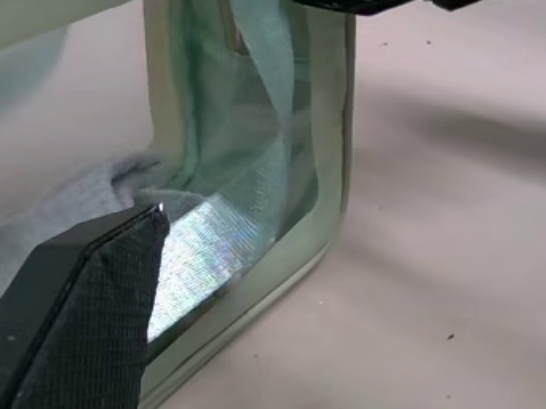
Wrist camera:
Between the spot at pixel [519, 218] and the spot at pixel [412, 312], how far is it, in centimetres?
8.9 centimetres.
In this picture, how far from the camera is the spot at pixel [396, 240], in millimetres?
287 millimetres.
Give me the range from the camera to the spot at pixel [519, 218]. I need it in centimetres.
30.0 centimetres.
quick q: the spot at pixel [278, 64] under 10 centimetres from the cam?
No.
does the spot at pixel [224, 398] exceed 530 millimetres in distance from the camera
No.
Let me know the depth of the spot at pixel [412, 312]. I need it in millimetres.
252 millimetres.
